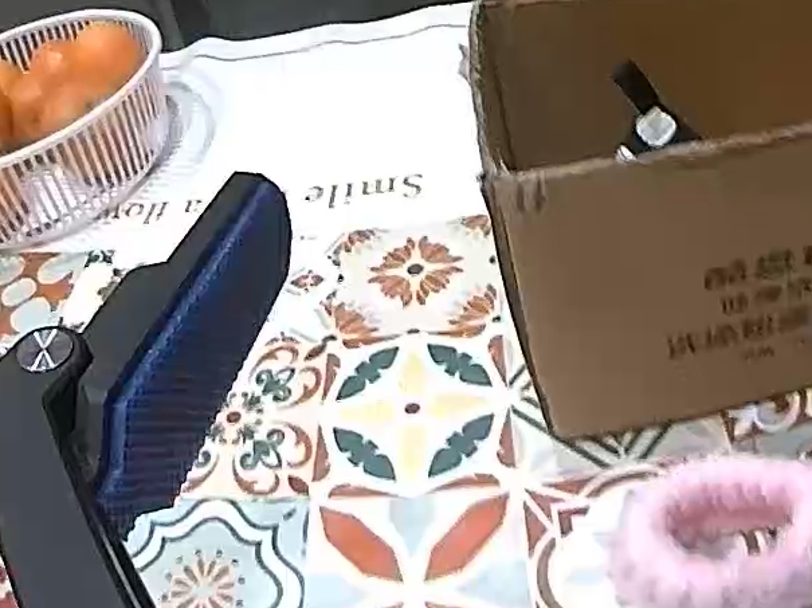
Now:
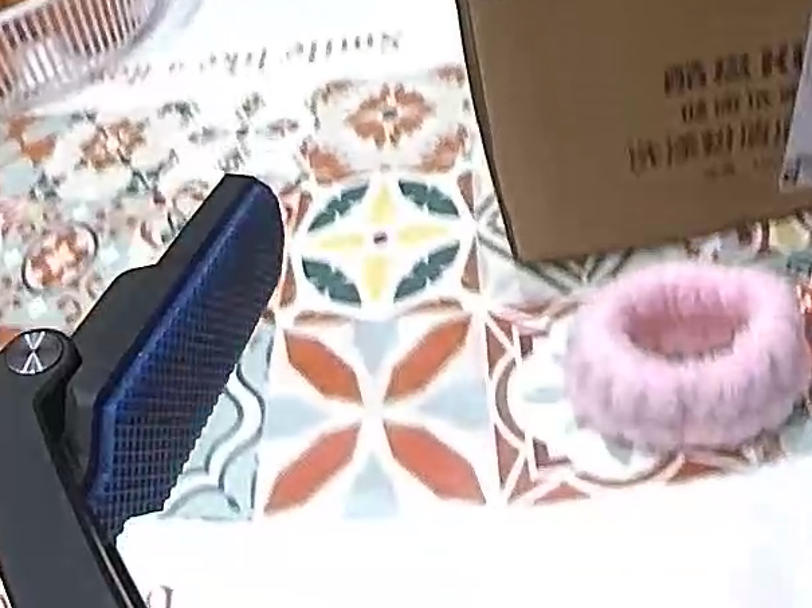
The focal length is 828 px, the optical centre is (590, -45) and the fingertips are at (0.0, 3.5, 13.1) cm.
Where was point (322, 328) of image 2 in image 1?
[358, 502]
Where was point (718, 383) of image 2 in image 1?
[761, 579]
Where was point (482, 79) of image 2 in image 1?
[516, 274]
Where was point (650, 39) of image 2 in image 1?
[690, 243]
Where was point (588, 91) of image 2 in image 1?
[627, 293]
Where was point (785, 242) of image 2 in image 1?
out of view
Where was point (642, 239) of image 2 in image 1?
[679, 415]
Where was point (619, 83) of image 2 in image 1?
[659, 285]
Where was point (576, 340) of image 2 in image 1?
[620, 539]
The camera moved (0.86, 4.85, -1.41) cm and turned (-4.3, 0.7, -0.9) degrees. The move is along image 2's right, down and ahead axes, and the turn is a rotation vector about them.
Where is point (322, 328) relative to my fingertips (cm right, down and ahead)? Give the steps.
Same point in image 1: (358, 502)
Lens distortion: too large to triangulate
Depth ~ 31.2 cm
Right of the camera ~ -11.3 cm
Down from the camera ~ 15.8 cm
Offset = (right, down, depth) - fingertips = (-11.3, 15.8, 31.2) - (0.0, 3.5, 13.1) = (-11.3, 12.3, 18.1) cm
If I closed now, would that point be between the fingertips? no
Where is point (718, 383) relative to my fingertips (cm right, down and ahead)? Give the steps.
Same point in image 1: (761, 579)
Lens distortion: too large to triangulate
Depth ~ 22.9 cm
Right of the camera ~ 4.0 cm
Down from the camera ~ 13.2 cm
Offset = (right, down, depth) - fingertips = (4.0, 13.2, 22.9) - (0.0, 3.5, 13.1) = (4.0, 9.7, 9.8) cm
If I closed now, would that point be between the fingertips? no
